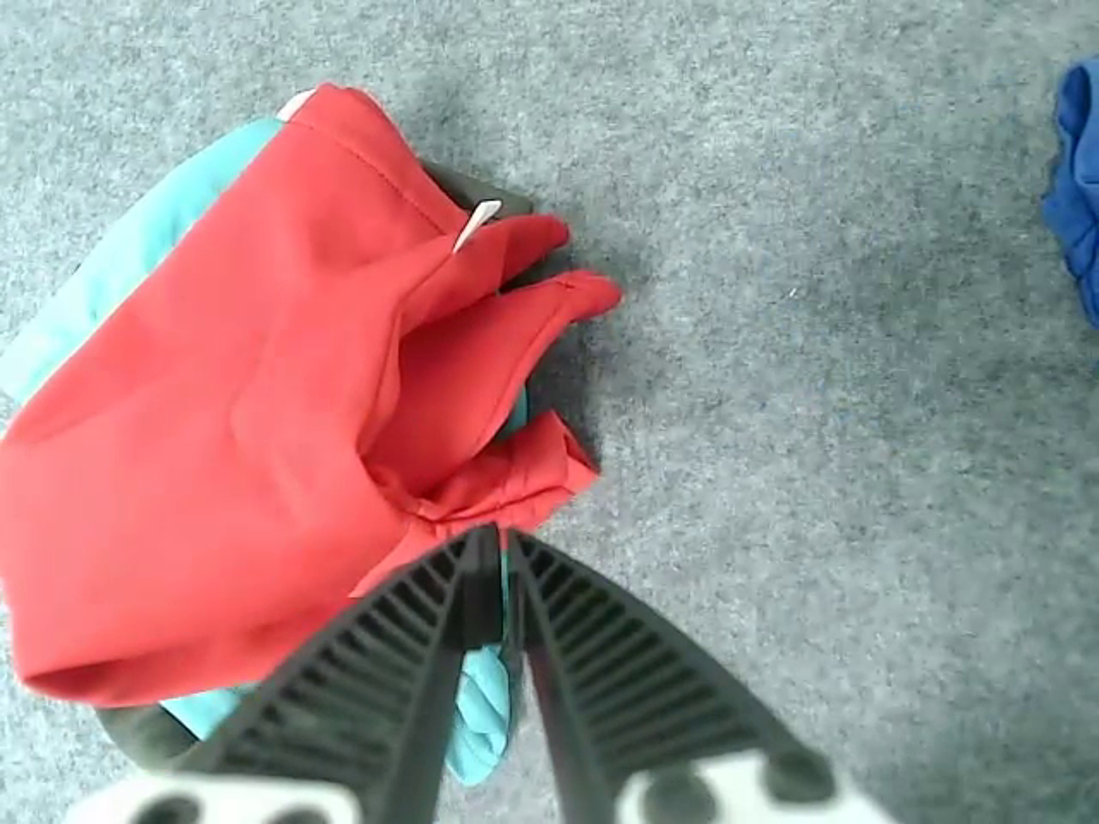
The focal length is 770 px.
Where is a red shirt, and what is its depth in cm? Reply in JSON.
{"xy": [225, 431], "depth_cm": 17.5}
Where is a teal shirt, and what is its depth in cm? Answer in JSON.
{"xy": [105, 292], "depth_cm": 27.8}
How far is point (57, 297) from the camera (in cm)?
29.0
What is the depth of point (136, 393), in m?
0.193
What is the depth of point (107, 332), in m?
0.235
